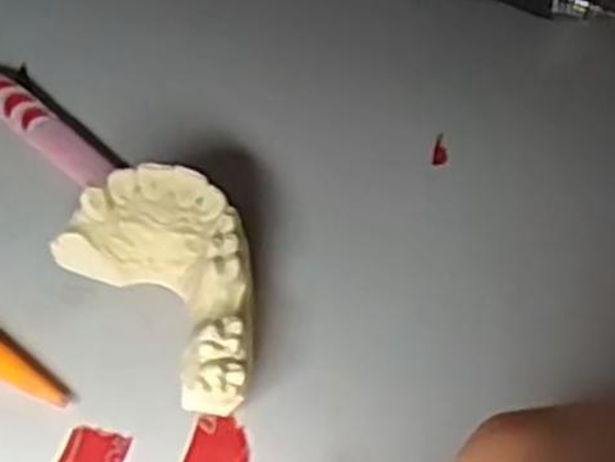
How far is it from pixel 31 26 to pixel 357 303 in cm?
14.6

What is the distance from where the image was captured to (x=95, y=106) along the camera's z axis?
11.89 inches

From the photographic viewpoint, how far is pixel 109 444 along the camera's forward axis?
24.6 centimetres

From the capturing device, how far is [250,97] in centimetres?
29.3

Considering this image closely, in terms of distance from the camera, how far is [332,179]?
0.28 metres

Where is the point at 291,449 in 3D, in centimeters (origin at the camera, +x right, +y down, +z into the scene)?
(-0.3, 5.3, 23.6)

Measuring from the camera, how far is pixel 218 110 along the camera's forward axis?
29.3 cm

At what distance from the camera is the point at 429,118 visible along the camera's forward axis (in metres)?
0.28

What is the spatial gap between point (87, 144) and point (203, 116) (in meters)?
0.03

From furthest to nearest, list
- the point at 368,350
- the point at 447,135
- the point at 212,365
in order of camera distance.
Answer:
the point at 447,135, the point at 368,350, the point at 212,365

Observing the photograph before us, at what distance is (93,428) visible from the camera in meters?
0.25

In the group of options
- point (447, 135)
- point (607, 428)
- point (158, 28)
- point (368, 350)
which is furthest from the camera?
point (158, 28)

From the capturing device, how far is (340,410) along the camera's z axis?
0.24 m

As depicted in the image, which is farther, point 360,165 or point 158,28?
point 158,28

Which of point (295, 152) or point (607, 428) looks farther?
point (295, 152)

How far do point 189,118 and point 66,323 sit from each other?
7.0 cm

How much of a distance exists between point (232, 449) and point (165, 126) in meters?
0.10

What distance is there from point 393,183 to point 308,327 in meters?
0.05

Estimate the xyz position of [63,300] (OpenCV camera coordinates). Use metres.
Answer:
(-0.064, 0.018, 0.269)

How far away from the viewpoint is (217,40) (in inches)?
12.02

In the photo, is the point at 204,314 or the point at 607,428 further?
the point at 204,314

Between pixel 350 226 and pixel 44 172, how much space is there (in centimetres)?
8.8

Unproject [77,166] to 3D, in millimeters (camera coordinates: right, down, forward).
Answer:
(-64, -18, 281)
